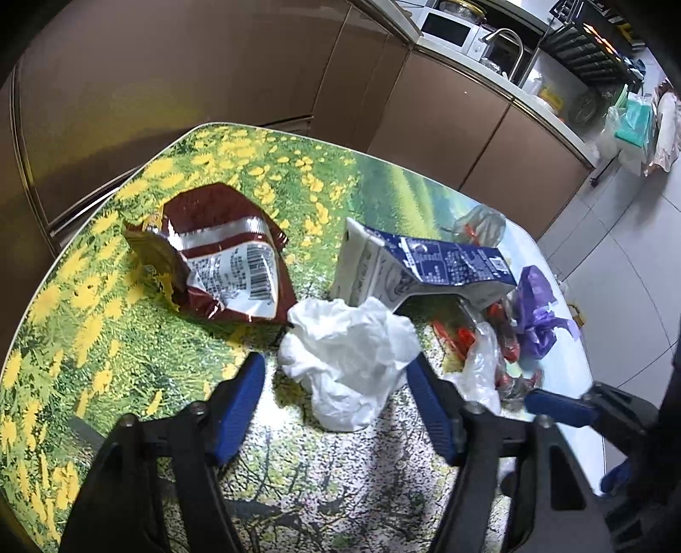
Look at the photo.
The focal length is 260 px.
pixel of the crumpled white tissue: [344, 353]
